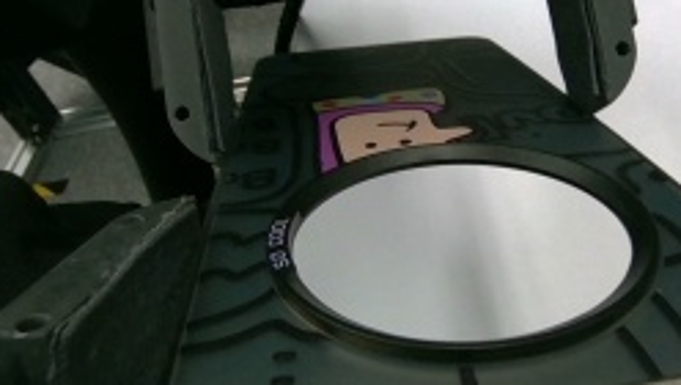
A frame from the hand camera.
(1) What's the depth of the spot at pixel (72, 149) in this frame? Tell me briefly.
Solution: Somewhere near 142.6 centimetres.
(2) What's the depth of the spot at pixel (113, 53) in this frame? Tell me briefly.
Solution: Somewhere near 44.1 centimetres.
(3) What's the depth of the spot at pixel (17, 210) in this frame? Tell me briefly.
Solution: Somewhere near 31.5 centimetres.
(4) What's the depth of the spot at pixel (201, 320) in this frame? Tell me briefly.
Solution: Somewhere near 7.8 centimetres.
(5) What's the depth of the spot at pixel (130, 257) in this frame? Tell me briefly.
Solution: Somewhere near 7.3 centimetres.
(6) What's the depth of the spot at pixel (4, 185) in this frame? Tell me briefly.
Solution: Somewhere near 33.3 centimetres.
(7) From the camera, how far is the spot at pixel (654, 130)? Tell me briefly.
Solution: About 25.0 centimetres.
